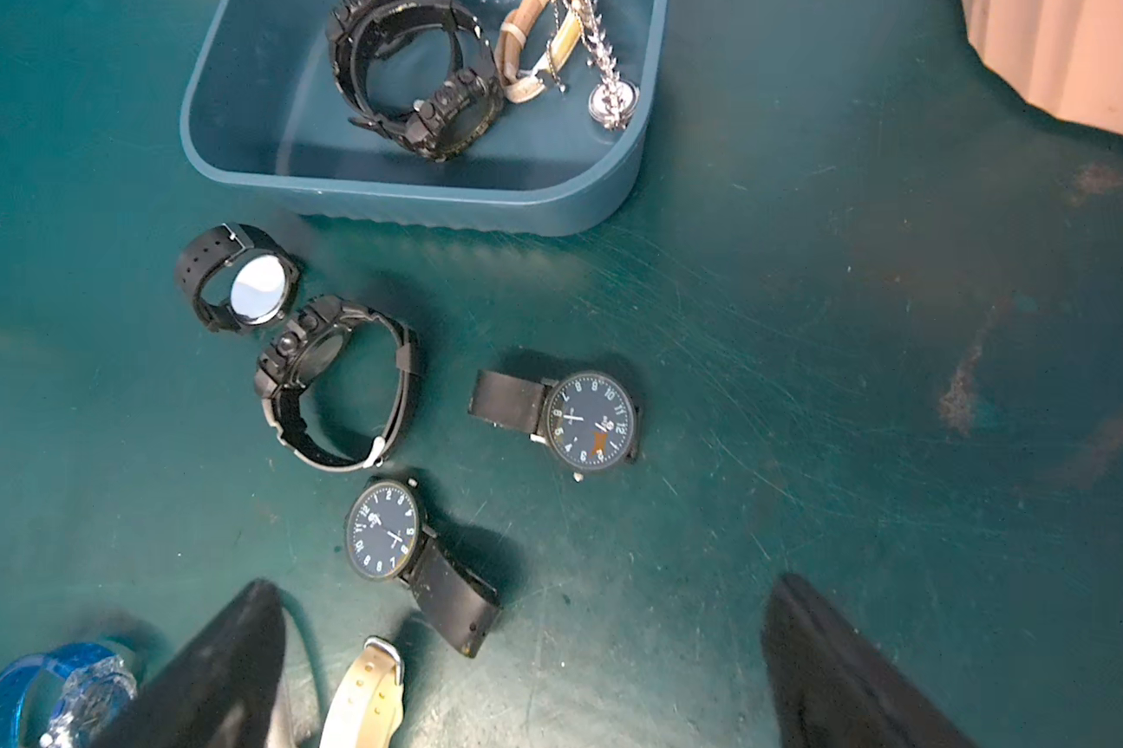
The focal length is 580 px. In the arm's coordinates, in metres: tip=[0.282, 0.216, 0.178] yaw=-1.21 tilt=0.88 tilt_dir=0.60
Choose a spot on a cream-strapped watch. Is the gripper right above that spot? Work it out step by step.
Cream-strapped watch: at (367, 708)
Where the gripper would land: (616, 581)
Error right in the picture ≈ -0.095 m
Error up in the picture ≈ -0.042 m
Picture right, in the arm's axes = (cos(yaw), sin(yaw)) = (cos(-1.21), sin(-1.21)) = (0.353, -0.936)
Picture up, in the arm's axes = (-sin(yaw), cos(yaw)) = (0.936, 0.353)
Move = error right × picture right + error up × picture up = -0.095 × (0.353, -0.936) + (-0.042) × (0.936, 0.353) = (-0.073, 0.074) m
New position = tip + move = (0.282, 0.216) + (-0.073, 0.074) = (0.209, 0.290) m
Length of the move = √((-0.073)² + 0.074²) = 0.104 m
Lined up (within 0.02 m)? 0.104 ≥ 0.02, so no
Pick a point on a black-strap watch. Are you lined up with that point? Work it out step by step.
Black-strap watch: at (303, 350)
Where the gripper would land: (616, 581)
Error right in the picture ≈ -0.132 m
Error up in the picture ≈ 0.089 m
Picture right, in the arm's axes = (cos(yaw), sin(yaw)) = (cos(-1.21), sin(-1.21)) = (0.353, -0.936)
Picture up, in the arm's axes = (-sin(yaw), cos(yaw)) = (0.936, 0.353)
Move = error right × picture right + error up × picture up = -0.132 × (0.353, -0.936) + 0.089 × (0.936, 0.353) = (0.037, 0.155) m
New position = tip + move = (0.282, 0.216) + (0.037, 0.155) = (0.319, 0.371) m
Length of the move = √(0.037² + 0.155²) = 0.159 m
Lined up (within 0.02 m)? 0.159 ≥ 0.02, so no
